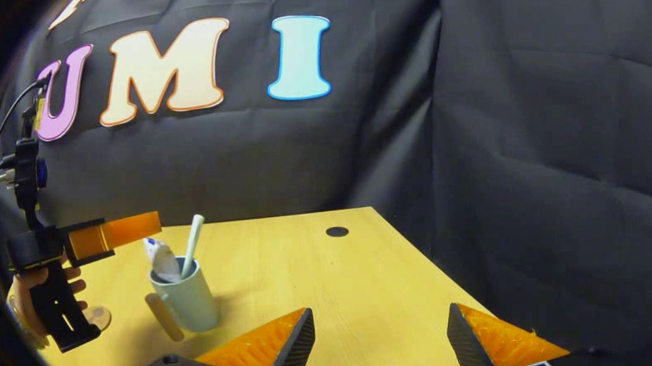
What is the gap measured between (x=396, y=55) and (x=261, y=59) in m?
0.41

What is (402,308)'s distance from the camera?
336 millimetres

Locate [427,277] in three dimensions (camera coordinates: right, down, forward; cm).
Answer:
(16.8, 18.3, 40.4)

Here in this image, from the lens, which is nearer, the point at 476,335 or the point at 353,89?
the point at 476,335

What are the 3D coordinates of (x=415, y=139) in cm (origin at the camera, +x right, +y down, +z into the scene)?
(28.6, -16.4, 82.0)

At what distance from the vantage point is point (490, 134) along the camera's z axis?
60.8 centimetres

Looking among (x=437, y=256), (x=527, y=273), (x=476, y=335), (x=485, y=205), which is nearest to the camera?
(x=476, y=335)

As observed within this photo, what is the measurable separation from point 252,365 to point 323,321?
0.28 meters

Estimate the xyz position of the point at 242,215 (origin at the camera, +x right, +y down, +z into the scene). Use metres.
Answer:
(-0.243, 0.100, 0.744)

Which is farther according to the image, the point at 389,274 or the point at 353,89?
the point at 353,89

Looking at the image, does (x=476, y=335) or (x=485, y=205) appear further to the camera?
(x=485, y=205)

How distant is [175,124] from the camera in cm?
64.2

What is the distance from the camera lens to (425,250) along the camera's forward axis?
93.0cm

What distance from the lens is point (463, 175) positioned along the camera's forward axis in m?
0.72

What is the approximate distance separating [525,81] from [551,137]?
177 millimetres

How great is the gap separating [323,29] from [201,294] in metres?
0.79

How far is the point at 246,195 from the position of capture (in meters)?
0.73

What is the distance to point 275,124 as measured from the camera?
2.337 feet

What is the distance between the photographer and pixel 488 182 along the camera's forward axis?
62.8 cm

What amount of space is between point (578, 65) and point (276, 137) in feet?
2.57

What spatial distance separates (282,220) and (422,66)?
691 mm

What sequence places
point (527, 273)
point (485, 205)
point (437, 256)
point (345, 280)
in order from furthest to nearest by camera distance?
point (437, 256) → point (485, 205) → point (527, 273) → point (345, 280)

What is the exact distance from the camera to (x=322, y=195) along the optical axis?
0.79 meters
